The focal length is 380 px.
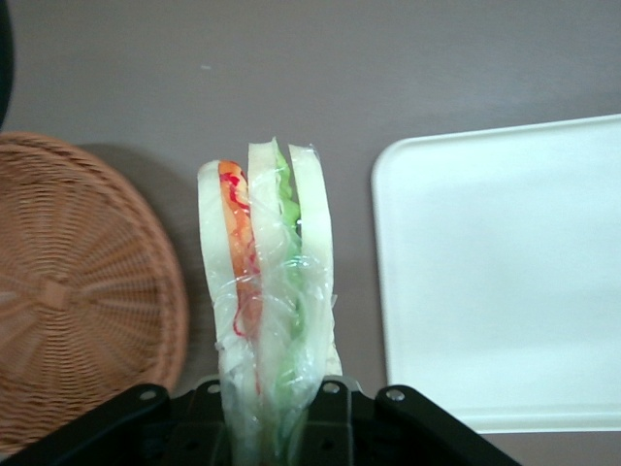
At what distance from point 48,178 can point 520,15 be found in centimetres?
43.0

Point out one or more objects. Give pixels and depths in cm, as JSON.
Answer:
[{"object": "sandwich", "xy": [269, 292], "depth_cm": 12.7}, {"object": "tray", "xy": [505, 273], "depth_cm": 32.3}, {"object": "basket", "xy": [79, 292], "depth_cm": 35.5}]

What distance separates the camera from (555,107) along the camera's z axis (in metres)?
0.30

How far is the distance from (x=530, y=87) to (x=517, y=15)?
5.8 cm

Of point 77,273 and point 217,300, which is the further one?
point 77,273

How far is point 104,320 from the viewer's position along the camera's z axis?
0.36 metres

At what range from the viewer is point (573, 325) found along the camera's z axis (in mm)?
323

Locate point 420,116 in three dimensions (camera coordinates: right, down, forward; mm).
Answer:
(91, -103, 318)

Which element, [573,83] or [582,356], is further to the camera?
[582,356]

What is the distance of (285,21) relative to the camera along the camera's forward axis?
0.32 m

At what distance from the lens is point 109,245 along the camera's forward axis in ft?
1.14

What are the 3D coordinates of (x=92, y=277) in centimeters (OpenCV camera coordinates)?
(-20.7, 3.7, 35.2)

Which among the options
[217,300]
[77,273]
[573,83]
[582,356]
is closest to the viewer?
[217,300]

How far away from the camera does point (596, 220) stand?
12.24 inches

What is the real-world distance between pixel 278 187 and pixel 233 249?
0.03 m

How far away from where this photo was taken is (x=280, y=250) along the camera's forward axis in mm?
136

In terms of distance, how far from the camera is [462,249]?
325 mm

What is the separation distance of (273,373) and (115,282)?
11.57 inches
